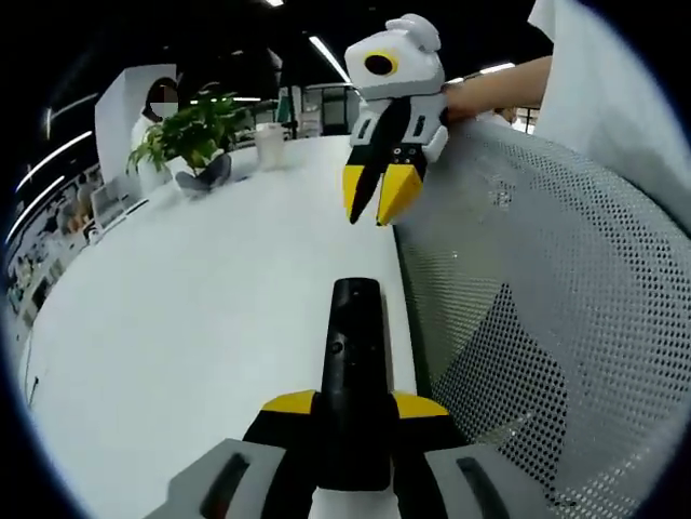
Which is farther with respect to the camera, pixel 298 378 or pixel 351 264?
pixel 351 264

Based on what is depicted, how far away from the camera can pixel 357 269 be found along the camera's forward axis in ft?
0.733

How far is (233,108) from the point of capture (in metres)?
0.459

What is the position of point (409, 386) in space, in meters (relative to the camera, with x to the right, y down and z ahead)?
(0.032, 0.068, 0.128)

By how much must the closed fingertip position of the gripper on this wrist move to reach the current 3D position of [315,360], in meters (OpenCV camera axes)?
(-0.026, 0.008, 0.026)

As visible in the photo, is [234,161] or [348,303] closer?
[348,303]

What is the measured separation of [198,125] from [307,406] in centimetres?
68.9

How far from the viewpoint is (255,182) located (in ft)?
1.593

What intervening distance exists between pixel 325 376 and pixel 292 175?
0.501m

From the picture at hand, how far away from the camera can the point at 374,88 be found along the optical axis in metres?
0.155

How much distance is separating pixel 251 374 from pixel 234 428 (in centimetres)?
4.3

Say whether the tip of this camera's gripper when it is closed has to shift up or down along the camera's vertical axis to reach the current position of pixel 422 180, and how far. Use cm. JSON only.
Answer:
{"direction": "up", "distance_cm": 12.6}

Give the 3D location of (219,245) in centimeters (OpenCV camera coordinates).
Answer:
(-18.7, -4.1, 26.9)

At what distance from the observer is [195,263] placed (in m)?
0.242

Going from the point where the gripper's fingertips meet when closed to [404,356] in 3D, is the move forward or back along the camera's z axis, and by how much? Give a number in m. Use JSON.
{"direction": "forward", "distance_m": 0.022}

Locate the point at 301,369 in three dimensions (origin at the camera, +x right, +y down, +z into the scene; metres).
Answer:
(-0.038, 0.064, 0.145)

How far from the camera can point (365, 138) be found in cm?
17.2

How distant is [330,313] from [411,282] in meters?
0.094

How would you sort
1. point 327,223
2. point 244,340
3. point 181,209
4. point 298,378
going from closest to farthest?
point 298,378, point 244,340, point 327,223, point 181,209

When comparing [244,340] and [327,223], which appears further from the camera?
[327,223]

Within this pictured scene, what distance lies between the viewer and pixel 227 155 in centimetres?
50.3

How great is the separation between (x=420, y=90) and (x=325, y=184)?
31.5cm

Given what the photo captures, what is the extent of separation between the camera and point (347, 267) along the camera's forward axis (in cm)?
22.6

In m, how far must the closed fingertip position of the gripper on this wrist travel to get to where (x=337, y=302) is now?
0.056

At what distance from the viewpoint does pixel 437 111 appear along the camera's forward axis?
0.142 m

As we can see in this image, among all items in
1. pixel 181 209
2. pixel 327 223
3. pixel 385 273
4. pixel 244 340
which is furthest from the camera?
pixel 181 209

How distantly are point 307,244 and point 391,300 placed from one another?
125mm
